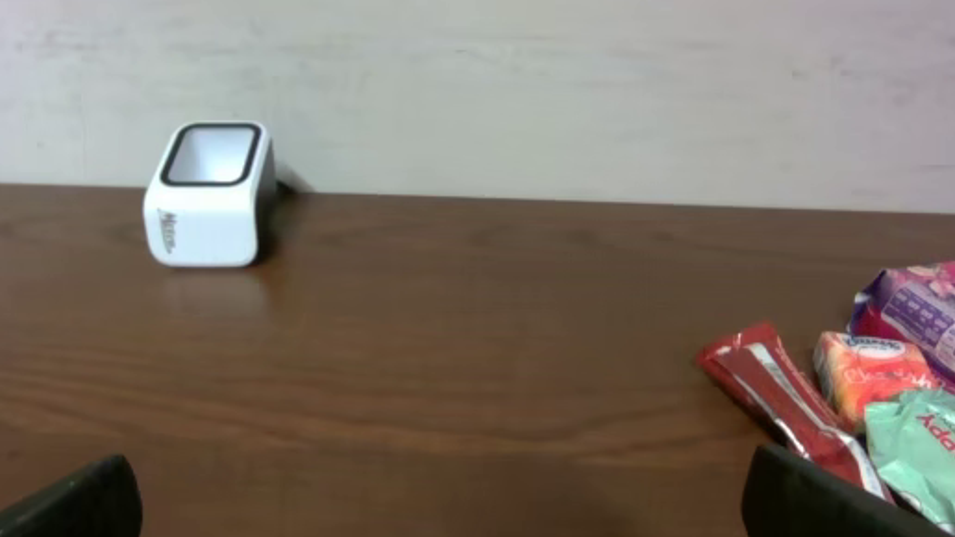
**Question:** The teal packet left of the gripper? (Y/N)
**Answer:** N

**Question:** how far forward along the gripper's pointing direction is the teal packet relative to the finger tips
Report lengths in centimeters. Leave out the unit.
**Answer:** 14.0

